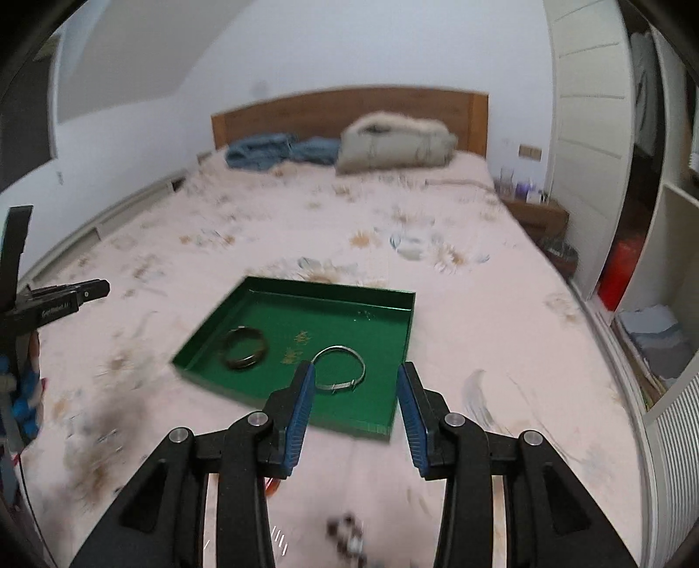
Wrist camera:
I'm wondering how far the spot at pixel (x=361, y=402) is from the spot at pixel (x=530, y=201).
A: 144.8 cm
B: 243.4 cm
A
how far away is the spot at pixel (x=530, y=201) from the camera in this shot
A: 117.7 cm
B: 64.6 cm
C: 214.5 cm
A
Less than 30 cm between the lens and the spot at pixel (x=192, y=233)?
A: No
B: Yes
A
